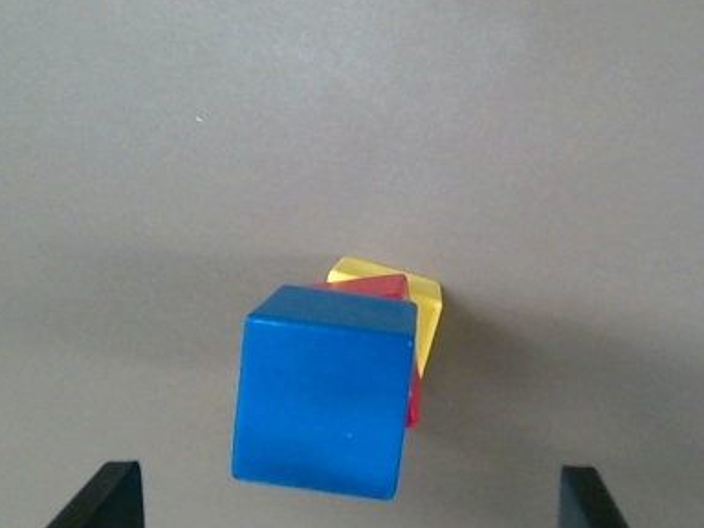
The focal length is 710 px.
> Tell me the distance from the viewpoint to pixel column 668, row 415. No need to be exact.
about 34 cm
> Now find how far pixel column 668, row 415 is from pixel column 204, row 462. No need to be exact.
about 23 cm
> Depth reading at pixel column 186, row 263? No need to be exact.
about 36 cm
